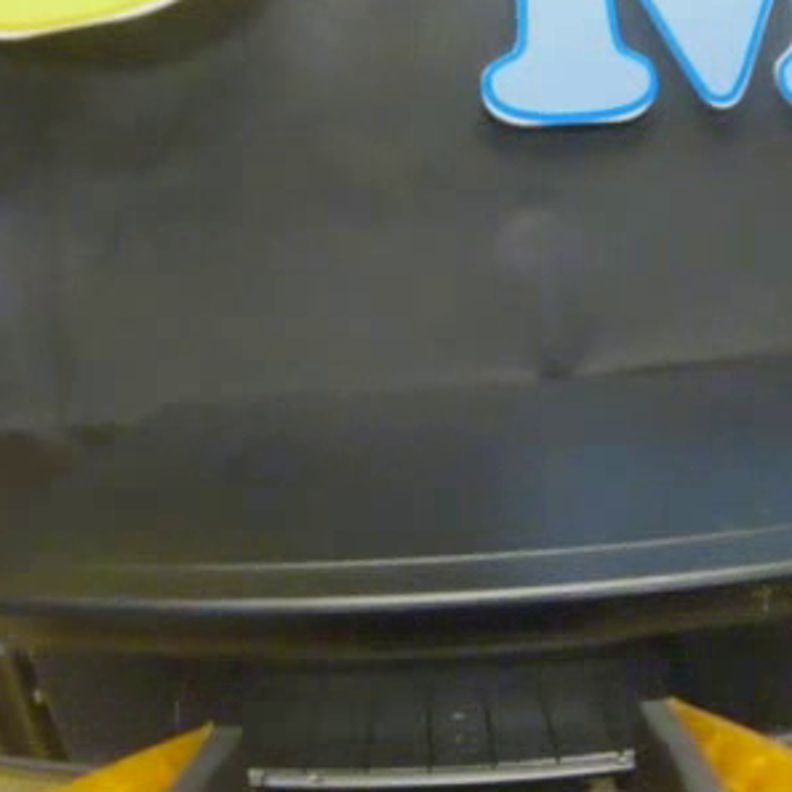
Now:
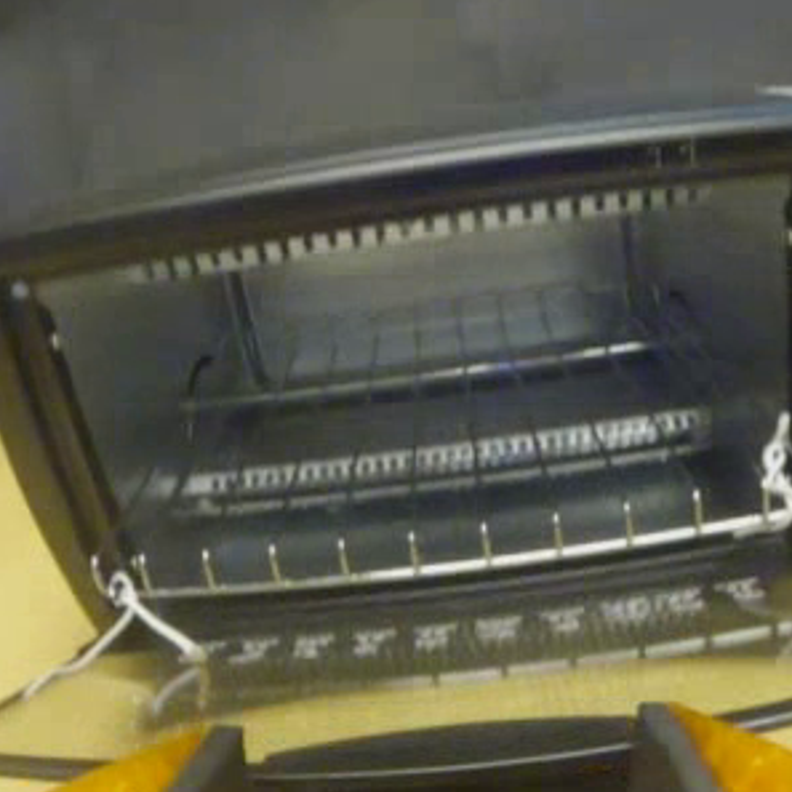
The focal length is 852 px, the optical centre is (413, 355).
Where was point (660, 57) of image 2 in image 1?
[708, 295]
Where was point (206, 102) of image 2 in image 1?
[214, 307]
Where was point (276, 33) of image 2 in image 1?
[298, 238]
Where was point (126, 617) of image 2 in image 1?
out of view
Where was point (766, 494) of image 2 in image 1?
out of view
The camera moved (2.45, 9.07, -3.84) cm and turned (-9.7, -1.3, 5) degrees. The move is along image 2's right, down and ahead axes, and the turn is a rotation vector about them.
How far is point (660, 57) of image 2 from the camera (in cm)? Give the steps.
In image 1: (708, 295)
Lens distortion: too large to triangulate
Depth by eye ~ 56.8 cm
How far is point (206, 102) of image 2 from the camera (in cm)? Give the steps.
In image 1: (214, 307)
Lens distortion: too large to triangulate
Depth by eye ~ 58.1 cm
